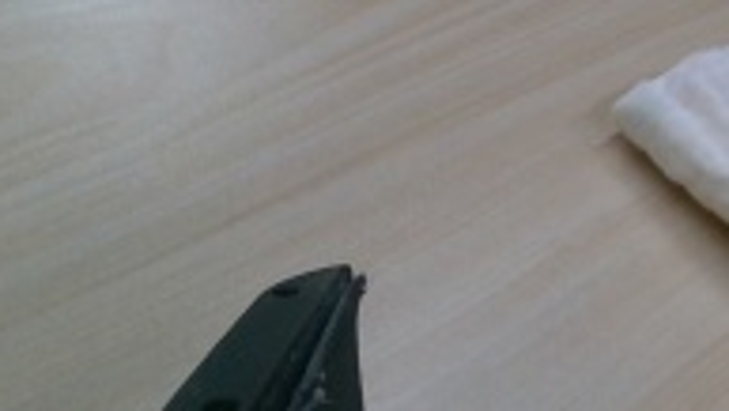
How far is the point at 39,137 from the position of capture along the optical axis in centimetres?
19.6

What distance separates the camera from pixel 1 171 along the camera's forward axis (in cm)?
18.9

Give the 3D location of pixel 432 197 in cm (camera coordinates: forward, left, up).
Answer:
(19.4, -1.7, 0.2)

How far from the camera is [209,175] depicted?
19.3 cm

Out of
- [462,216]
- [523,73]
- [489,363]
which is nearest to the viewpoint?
[489,363]

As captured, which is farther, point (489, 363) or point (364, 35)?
point (364, 35)

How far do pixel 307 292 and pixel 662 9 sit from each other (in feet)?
0.658

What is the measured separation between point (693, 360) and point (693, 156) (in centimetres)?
5.3

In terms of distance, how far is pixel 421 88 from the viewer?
0.217 m

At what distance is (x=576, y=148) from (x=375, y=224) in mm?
59

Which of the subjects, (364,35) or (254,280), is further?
(364,35)

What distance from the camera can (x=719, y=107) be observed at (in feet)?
0.646

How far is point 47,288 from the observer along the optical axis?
0.172 metres

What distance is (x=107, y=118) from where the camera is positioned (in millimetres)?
201

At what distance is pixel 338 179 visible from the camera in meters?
0.196

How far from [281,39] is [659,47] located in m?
0.110

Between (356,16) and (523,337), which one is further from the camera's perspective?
(356,16)

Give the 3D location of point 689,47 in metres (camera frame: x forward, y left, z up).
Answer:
(0.241, -0.099, 0.049)

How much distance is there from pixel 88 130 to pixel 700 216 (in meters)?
0.146

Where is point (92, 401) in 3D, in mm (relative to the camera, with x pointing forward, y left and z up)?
(157, 48, -36)

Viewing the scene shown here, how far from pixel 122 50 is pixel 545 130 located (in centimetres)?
10.6

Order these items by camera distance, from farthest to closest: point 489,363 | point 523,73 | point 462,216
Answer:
point 523,73
point 462,216
point 489,363

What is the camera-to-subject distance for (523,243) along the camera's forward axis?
0.188m
